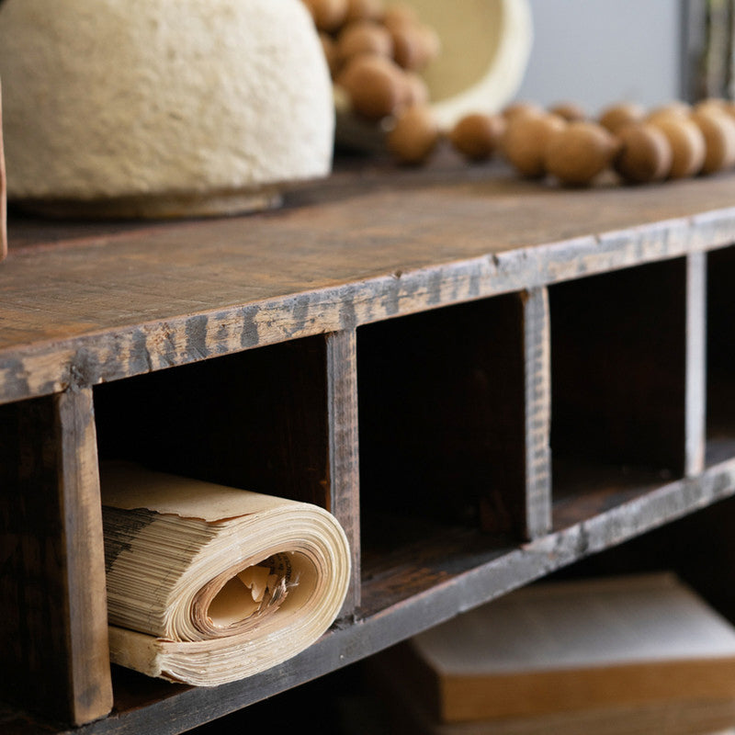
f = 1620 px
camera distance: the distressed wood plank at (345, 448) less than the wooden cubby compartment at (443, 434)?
Yep
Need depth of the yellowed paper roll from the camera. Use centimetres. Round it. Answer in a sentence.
The depth of the yellowed paper roll is 68cm.
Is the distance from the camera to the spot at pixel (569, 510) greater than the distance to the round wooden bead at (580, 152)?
Nope
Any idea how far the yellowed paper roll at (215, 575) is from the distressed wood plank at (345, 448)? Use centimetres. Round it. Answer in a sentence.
Going straight from the yellowed paper roll at (215, 575) to the distressed wood plank at (345, 448) covers 9cm.
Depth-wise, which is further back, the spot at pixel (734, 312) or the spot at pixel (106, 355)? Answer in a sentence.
In this photo, of the spot at pixel (734, 312) and the spot at pixel (106, 355), the more distant one is the spot at pixel (734, 312).
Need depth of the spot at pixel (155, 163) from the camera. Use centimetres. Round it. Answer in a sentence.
The photo places the spot at pixel (155, 163) at a depth of 95cm.
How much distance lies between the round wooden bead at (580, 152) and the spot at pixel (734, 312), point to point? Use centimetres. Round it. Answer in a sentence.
The round wooden bead at (580, 152) and the spot at pixel (734, 312) are 17cm apart.
